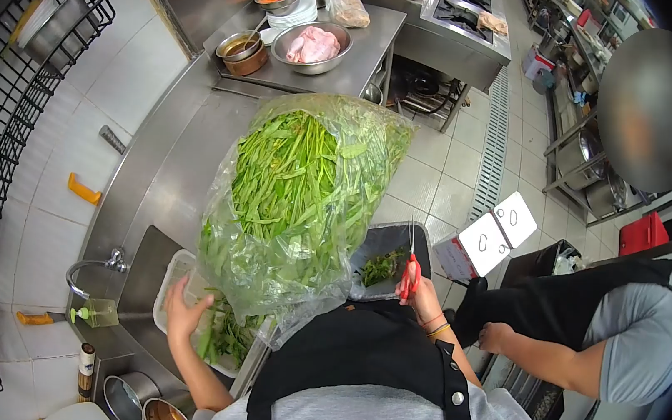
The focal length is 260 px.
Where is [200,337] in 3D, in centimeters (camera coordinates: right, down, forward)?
(-39.4, 37.3, 60.7)

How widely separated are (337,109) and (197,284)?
29.60 inches

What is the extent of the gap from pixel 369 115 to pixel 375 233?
0.508 meters

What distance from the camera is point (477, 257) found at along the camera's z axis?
1.032 m

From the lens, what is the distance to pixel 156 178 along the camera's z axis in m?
0.661

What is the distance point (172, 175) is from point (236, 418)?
0.709m

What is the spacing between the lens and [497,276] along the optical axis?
130.3 cm

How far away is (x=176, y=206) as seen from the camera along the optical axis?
0.633 metres

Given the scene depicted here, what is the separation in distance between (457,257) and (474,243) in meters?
0.134

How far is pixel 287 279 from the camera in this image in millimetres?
503

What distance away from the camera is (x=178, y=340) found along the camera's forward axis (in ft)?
1.069

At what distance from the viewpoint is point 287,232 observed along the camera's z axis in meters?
0.469

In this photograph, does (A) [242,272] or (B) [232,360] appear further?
(B) [232,360]

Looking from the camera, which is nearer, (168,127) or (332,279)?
(332,279)

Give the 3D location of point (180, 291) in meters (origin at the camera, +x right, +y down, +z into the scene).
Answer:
(-0.287, 0.151, 0.396)

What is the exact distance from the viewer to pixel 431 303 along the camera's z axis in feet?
1.319

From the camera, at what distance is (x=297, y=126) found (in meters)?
0.529

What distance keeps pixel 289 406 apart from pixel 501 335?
0.584 m

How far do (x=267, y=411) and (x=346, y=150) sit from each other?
17.53 inches

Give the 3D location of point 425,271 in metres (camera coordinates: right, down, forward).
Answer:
(0.337, 0.225, 0.896)
